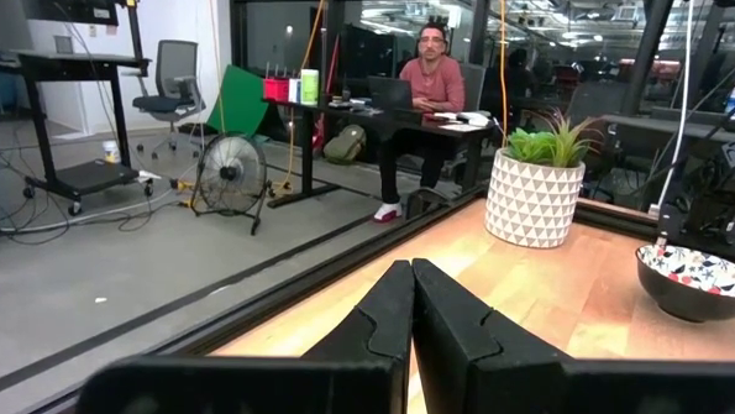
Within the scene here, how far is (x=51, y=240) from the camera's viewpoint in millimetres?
2195

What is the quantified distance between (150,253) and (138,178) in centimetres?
108.1

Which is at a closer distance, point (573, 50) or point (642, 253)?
point (642, 253)

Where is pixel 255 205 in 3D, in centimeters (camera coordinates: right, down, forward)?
(-78.1, -0.8, 279.5)

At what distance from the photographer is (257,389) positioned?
0.114 feet

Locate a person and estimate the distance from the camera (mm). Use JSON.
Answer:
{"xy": [428, 85], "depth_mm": 2314}

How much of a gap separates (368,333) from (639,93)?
1375mm

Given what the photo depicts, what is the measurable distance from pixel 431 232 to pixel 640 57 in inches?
37.52

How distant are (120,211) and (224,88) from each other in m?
1.538

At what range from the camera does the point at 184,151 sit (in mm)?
3757

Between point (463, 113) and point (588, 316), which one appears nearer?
point (588, 316)

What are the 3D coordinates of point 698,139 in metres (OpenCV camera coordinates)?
(0.818, -0.168, 0.962)

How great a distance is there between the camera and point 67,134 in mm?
3705

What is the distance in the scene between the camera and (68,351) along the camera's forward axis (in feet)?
4.721

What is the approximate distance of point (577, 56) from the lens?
302.6 cm

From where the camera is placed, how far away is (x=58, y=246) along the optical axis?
84.37 inches

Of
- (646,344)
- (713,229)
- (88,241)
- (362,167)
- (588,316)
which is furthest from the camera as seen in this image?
(362,167)

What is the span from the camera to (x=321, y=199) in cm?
313.3
